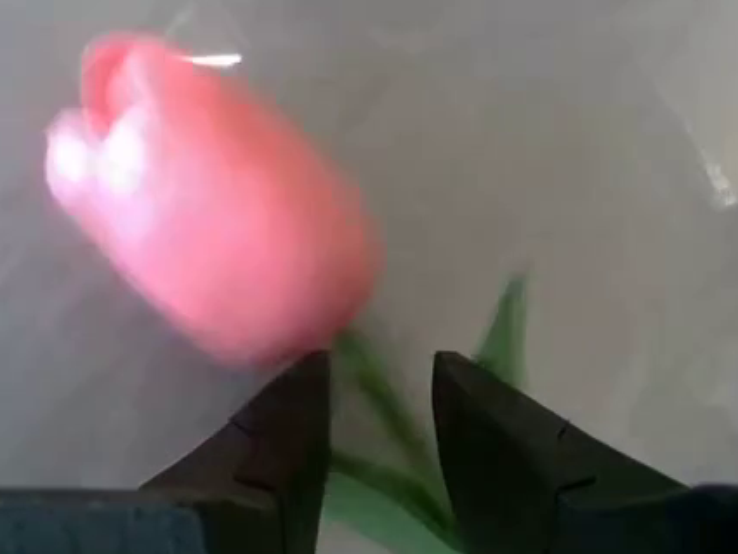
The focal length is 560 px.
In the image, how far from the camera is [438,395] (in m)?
0.097

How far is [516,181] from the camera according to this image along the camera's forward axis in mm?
132

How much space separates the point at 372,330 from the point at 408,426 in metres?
0.024

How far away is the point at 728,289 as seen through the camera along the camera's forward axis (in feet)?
0.603

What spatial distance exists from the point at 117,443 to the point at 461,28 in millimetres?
105

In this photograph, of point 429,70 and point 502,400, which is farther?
point 429,70

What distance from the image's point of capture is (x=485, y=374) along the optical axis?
0.094 meters

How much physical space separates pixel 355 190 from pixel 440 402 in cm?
4.3

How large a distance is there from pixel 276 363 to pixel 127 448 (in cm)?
2.9

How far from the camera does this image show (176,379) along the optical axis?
9.7cm

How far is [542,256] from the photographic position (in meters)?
0.139

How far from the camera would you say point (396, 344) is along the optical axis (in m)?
0.120

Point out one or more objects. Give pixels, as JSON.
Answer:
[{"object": "pink tulip", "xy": [210, 200]}]

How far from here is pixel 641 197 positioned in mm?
156

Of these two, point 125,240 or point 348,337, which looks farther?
point 348,337

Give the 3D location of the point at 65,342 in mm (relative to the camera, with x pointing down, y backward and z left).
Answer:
(11, -87, 49)

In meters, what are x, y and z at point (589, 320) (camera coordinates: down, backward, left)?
(0.011, -0.151, -0.058)
